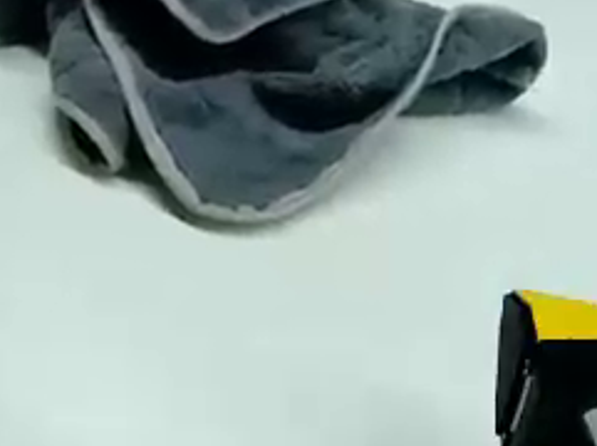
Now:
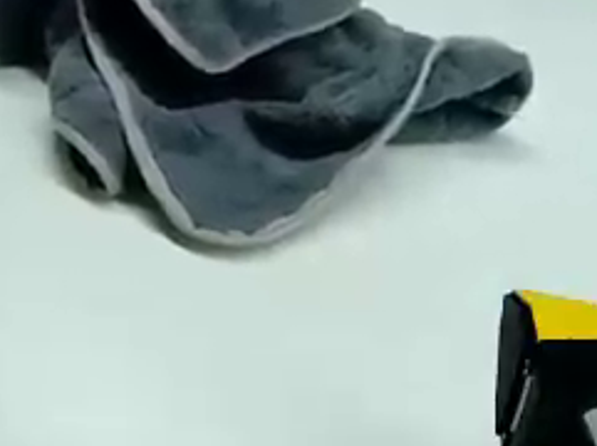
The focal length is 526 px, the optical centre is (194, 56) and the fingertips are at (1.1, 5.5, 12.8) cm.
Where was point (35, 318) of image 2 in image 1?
[37, 302]
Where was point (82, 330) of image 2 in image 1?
[85, 315]
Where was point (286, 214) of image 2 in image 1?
[299, 187]
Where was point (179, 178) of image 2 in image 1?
[184, 153]
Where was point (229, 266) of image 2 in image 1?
[237, 243]
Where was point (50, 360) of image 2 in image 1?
[52, 347]
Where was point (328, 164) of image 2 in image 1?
[342, 136]
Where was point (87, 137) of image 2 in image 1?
[89, 112]
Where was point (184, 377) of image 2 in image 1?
[191, 363]
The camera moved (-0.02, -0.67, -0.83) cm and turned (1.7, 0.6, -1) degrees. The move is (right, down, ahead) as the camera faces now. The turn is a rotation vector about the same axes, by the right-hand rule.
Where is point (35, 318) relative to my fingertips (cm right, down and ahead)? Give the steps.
Match in image 1: (37, 302)
Lens distortion: too large to triangulate
Depth ≈ 16.8 cm
Right of the camera ≈ -5.8 cm
Down from the camera ≈ 9.5 cm
Offset = (right, down, depth) − fingertips = (-5.8, 9.5, 16.8) − (1.1, 5.5, 12.8) = (-6.9, 4.0, 4.0) cm
Between the fingers? no
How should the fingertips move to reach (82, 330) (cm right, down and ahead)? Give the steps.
Match in image 1: (85, 315)
Lens distortion: too large to triangulate
Depth ≈ 16.5 cm
Right of the camera ≈ -4.0 cm
Down from the camera ≈ 9.7 cm
Offset = (right, down, depth) − fingertips = (-4.0, 9.7, 16.5) − (1.1, 5.5, 12.8) = (-5.1, 4.2, 3.7) cm
Between the fingers? no
